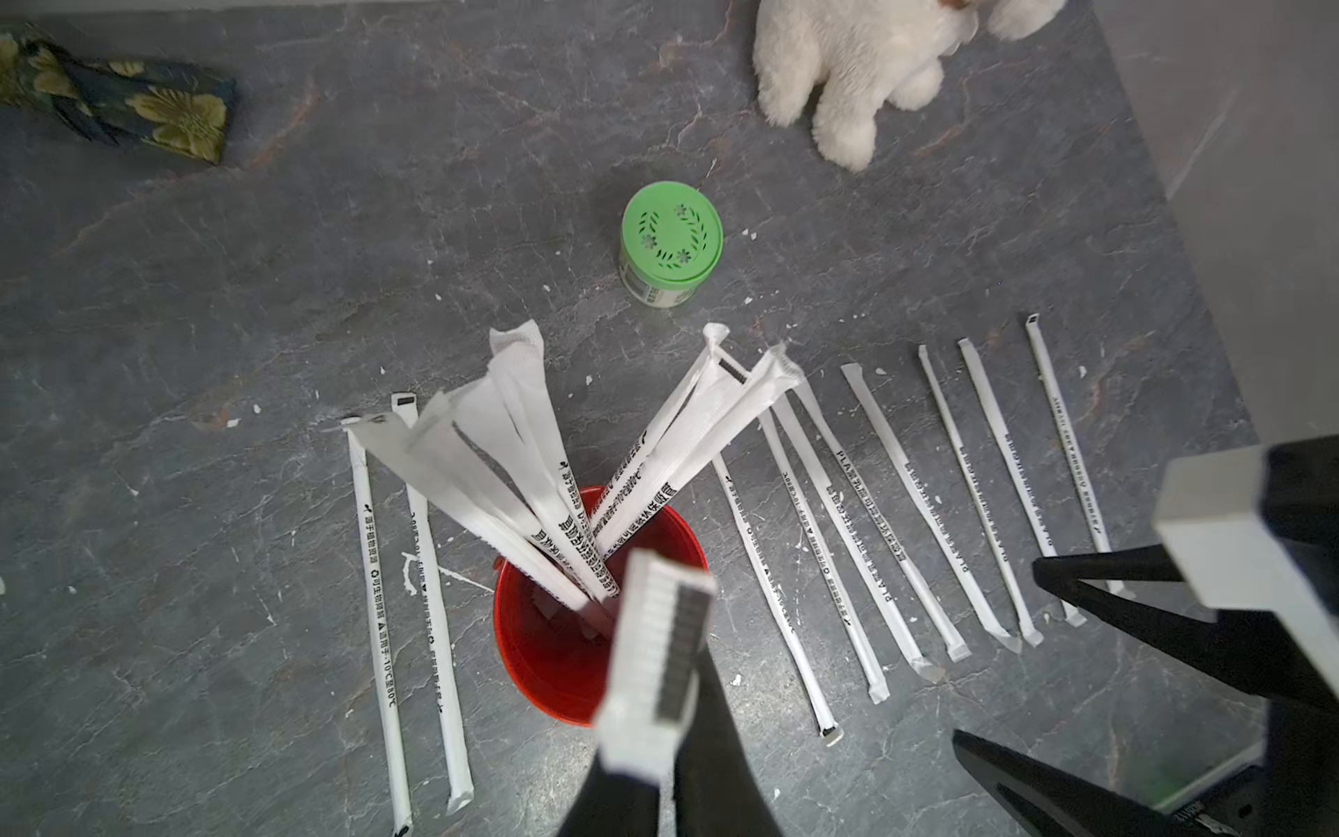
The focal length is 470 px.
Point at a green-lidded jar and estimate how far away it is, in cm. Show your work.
Location: (671, 243)
Endpoints: (619, 243), (722, 246)
Span in the image = sqrt((722 - 619)^2 + (246 - 243)^2) = 103 px
Physical span: about 6.8 cm
Depth = focal length * physical span / span in the image = 470 * 6.8 / 103 = 31.0 cm
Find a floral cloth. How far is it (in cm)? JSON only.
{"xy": [123, 102], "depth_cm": 27.4}
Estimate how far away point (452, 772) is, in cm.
27.5
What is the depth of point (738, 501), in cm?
33.4
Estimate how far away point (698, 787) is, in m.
0.06
